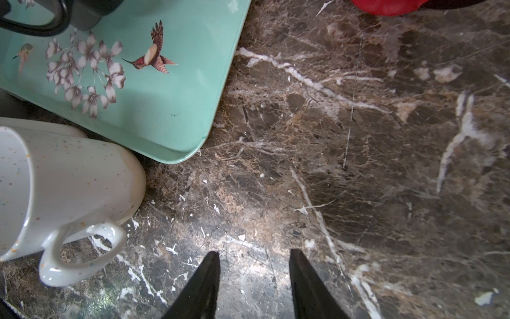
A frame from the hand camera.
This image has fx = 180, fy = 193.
1. Specify the displacement of the fingertips to the white mug at <73, 181>, resolved along the gripper's left-right, up-down and forward-back axes.
[A] 13 centimetres right, 1 centimetre up, 5 centimetres forward
[B] 13 centimetres left, 1 centimetre up, 5 centimetres forward
B
2. How much approach distance remains between the fingertips and the tray at <158, 117>?
[A] 14 centimetres
[B] 7 centimetres
A
3. Do I correct left or right to get aligned with the tray at <158, 117>?
[A] left
[B] right
A
4. Using the camera on the wrist, should the hand be nudged up or down to point right at the tray at <158, 117>?
[A] down
[B] up
B
